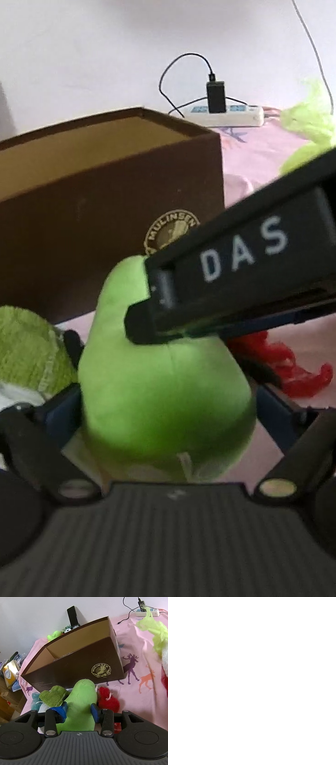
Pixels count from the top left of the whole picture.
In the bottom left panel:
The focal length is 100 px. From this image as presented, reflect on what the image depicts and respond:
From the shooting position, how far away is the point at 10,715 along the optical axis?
1.841 metres

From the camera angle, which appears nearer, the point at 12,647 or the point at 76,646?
the point at 76,646

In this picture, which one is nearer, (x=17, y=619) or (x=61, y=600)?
(x=61, y=600)

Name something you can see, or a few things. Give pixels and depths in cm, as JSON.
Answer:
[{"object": "pink deer-print sheet", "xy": [138, 648], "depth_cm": 25.1}, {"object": "brown cardboard box", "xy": [73, 666], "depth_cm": 20.8}, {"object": "green plush toy", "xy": [81, 699], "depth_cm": 14.4}]

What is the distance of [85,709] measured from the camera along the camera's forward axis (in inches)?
5.31

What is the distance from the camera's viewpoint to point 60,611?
601mm

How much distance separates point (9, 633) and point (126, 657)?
1.323 metres

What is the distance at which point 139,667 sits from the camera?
0.203 m

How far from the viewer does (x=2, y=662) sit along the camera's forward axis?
0.923m

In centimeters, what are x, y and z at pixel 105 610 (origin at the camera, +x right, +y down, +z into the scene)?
(15.6, -49.2, 53.6)

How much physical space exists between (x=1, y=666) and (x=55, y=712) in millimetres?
1296

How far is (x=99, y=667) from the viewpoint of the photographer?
0.666 ft

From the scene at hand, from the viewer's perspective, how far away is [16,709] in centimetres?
112.3

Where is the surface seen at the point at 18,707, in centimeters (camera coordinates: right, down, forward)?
(-86.5, 34.9, 102.3)

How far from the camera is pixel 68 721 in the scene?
12.0 centimetres

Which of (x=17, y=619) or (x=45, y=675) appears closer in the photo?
(x=45, y=675)

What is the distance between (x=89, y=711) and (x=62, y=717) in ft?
0.173

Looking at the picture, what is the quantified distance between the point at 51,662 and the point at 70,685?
0.091 m
